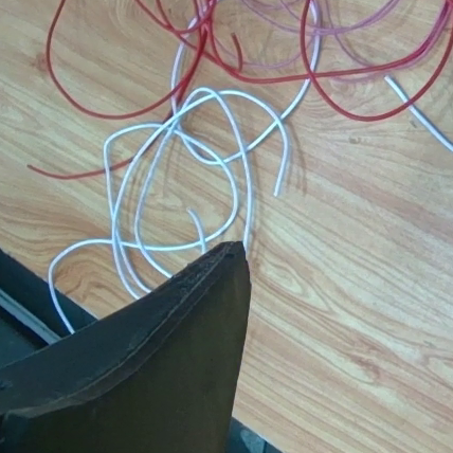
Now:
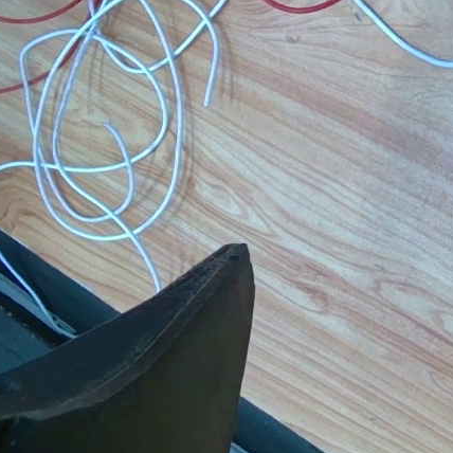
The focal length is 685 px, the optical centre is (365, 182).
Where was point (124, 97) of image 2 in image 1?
[198, 185]
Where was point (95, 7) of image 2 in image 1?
[178, 106]
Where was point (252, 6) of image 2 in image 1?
[319, 111]
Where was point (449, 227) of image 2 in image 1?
out of view
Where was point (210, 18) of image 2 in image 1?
[281, 119]
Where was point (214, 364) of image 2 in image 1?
on the gripper
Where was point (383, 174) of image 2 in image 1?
[433, 260]
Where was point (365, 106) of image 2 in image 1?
[418, 200]
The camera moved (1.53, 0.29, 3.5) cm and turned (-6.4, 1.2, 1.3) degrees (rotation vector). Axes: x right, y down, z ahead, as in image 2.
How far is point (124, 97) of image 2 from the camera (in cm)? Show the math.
In image 1: (198, 185)
Lens distortion: small
Without the rotation = (198, 185) rotated by (6.4, -1.2, -1.3) degrees = (181, 112)
Parallax in x = 181 - 124 = 57 px
Pixels from centre = 181 - 365 = -184 px
Depth = (focal length * move right - pixels from centre * move ahead) / parallax = (685 * 1.53 - (-184) * 3.5) / 57 = (1048.05 - (-644)) / 57 = 1692.05 / 57 = 29.7 cm
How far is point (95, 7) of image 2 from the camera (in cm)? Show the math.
In image 1: (178, 106)
Lens distortion: small
Without the rotation = (178, 106) rotated by (6.4, -1.2, -1.3) degrees = (156, 31)
Parallax in x = 156 - 95 = 61 px
Pixels from centre = 156 - 365 = -209 px
Depth = (focal length * move right - pixels from centre * move ahead) / parallax = (685 * 1.53 - (-209) * 3.5) / 61 = (1048.05 - (-731.5)) / 61 = 1779.55 / 61 = 29.2 cm
